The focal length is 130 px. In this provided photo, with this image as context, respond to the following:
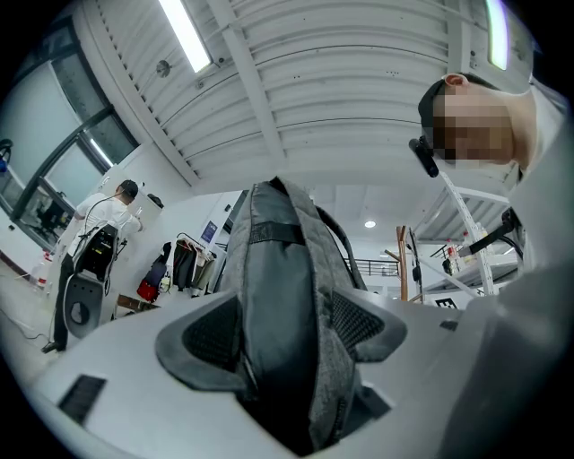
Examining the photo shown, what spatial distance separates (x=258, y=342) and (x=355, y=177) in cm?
200.3

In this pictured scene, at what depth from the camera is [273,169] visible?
187.3 centimetres

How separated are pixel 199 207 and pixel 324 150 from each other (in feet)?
8.07

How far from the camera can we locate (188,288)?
1800 mm

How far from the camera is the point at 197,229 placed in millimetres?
2406

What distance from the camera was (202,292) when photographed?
2.12 metres

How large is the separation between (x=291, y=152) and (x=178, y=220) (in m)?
2.17

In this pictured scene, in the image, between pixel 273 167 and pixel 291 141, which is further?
pixel 273 167

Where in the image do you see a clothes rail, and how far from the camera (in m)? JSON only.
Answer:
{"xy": [184, 264], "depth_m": 1.855}

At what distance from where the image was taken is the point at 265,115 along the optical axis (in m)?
1.20

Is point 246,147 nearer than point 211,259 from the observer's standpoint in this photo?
Yes

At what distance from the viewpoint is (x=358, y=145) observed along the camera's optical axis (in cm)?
135.8

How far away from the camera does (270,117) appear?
1.23 metres

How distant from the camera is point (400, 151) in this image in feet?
4.04

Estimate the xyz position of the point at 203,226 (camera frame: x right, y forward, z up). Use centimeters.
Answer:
(-168.1, 253.0, 3.4)

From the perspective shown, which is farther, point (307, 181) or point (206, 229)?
point (206, 229)

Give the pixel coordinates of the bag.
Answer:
(278, 268)

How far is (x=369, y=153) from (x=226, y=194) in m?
3.05

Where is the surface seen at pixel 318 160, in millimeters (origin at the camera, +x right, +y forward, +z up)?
(440, 1660, 889)
